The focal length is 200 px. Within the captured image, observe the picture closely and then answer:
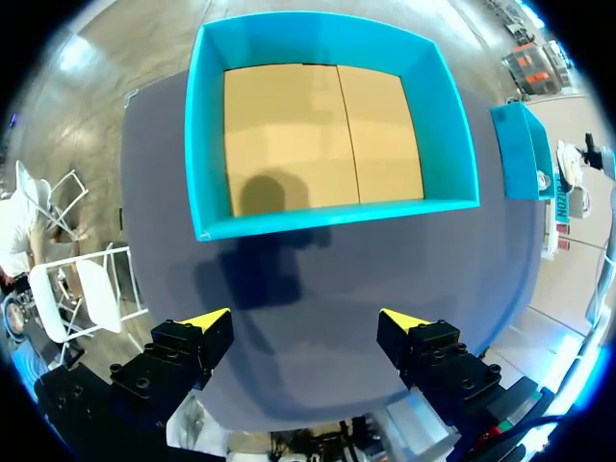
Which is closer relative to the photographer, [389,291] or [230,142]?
[230,142]

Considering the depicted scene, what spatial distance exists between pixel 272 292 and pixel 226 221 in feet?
0.525

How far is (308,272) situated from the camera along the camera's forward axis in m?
0.346

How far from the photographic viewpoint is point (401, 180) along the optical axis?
341 mm

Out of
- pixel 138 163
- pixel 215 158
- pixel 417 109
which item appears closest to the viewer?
pixel 215 158

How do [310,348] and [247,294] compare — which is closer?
[247,294]

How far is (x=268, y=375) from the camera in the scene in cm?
37.4

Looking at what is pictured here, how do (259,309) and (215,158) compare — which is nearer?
(215,158)

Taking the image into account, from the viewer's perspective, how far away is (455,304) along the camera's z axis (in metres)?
0.422

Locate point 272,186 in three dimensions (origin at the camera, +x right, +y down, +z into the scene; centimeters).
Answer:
(-5.3, -7.8, 31.2)

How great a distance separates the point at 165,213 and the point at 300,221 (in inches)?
10.46

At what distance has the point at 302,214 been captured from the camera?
0.820 feet

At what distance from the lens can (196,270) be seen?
31.8 centimetres

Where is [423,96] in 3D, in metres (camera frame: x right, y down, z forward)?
(0.219, -0.262, 0.269)

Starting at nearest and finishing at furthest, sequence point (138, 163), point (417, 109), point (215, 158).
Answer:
point (215, 158) < point (138, 163) < point (417, 109)

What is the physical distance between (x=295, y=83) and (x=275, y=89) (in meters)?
0.037

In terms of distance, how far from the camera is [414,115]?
0.314 meters

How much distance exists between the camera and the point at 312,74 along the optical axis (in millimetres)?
285

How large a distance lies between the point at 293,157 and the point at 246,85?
16.4 cm

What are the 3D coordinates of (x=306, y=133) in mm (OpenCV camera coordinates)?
(0, -168, 305)

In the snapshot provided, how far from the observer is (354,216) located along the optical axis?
0.194 m

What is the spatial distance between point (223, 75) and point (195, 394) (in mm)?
747

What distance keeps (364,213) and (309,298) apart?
0.215m
